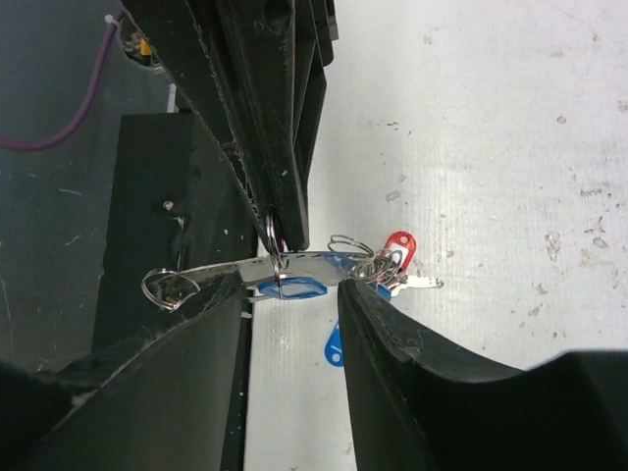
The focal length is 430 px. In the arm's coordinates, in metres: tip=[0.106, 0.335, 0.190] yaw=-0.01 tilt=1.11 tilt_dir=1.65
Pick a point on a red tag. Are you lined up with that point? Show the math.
Red tag: pixel (401, 242)
Spot straight below the gripper: (331, 313)
Offset right in the picture ≈ 0.055 m
Offset up in the picture ≈ 0.054 m
Picture right, in the arm's axes = (cos(yaw), sin(yaw)) = (cos(-0.01), sin(-0.01)) = (1.000, -0.010)
Picture up, in the arm's axes = (-sin(yaw), cos(yaw)) = (0.010, 1.000)
Move = offset right × picture right + offset up × picture up = 0.055 × (1.000, -0.010) + 0.054 × (0.010, 1.000) = (0.056, 0.053) m
New position = tip + move = (0.106, 0.335) + (0.056, 0.053) = (0.162, 0.388) m
Distance to move = √(0.056² + 0.053²) = 0.077 m
Lined up (within 0.02 m)? 0.077 ≥ 0.02, so no
